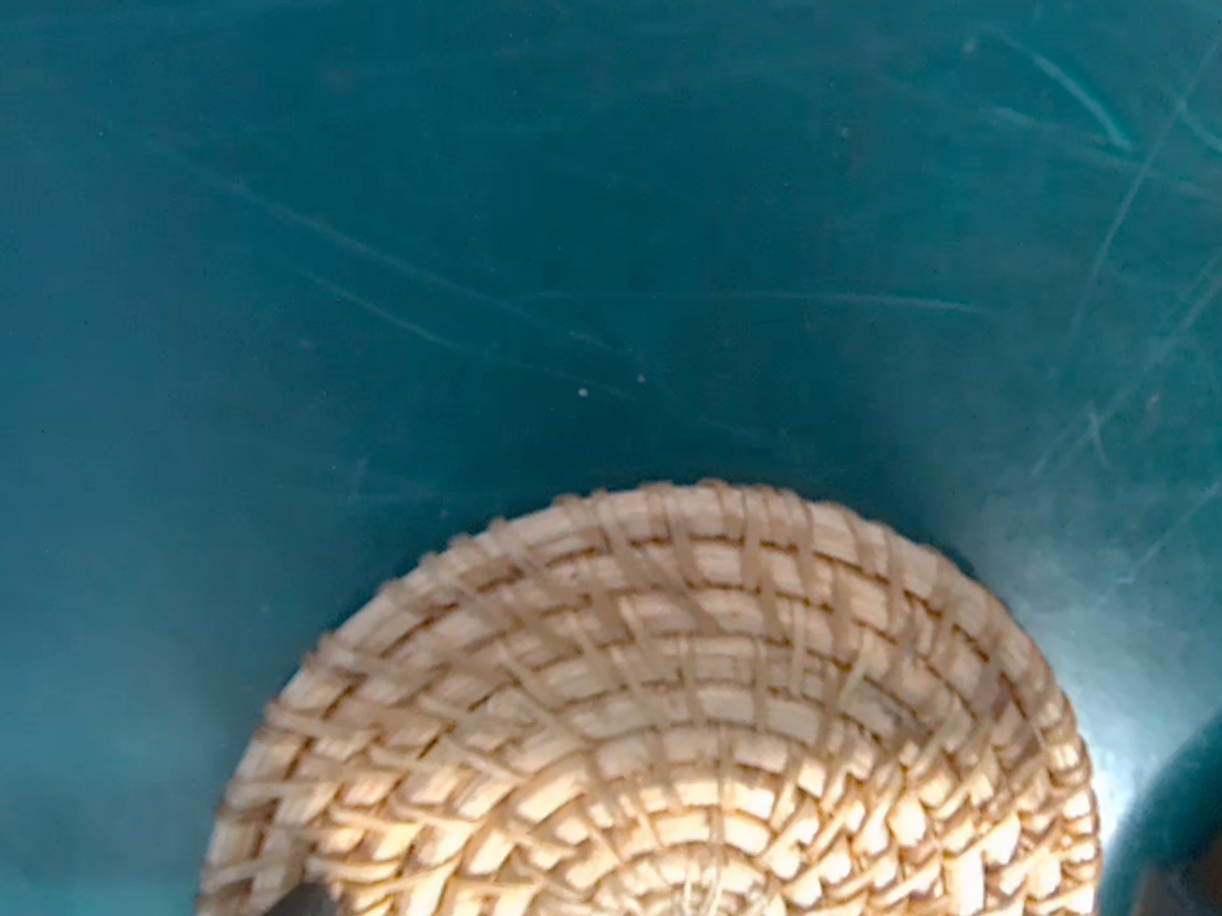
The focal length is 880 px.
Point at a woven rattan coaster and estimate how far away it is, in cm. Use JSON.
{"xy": [678, 766], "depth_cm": 9.6}
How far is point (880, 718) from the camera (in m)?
0.097
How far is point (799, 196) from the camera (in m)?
0.090
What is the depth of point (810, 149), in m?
0.089
